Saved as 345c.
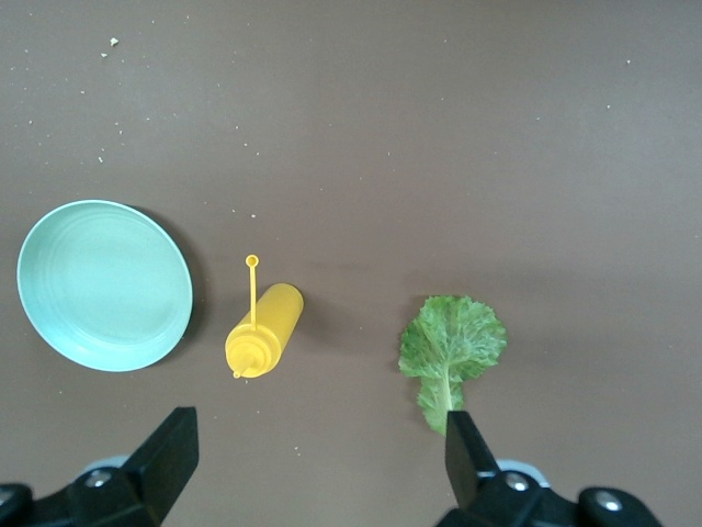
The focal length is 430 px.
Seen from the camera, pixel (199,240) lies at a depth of 48.3cm.
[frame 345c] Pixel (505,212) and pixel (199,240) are 34.4cm apart.
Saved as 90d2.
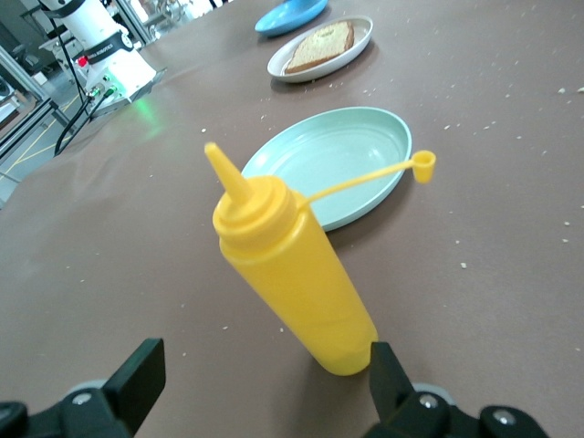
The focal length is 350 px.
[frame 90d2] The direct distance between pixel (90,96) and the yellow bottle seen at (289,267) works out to 107.0cm.
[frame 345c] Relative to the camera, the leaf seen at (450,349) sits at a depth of 47.8cm.
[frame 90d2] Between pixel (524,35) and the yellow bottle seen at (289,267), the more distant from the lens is pixel (524,35).
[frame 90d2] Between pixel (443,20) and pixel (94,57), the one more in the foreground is pixel (443,20).
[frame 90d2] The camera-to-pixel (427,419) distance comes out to 9.6cm.
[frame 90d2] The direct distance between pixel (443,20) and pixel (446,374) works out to 55.6cm.
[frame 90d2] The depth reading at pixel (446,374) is 21.7cm.
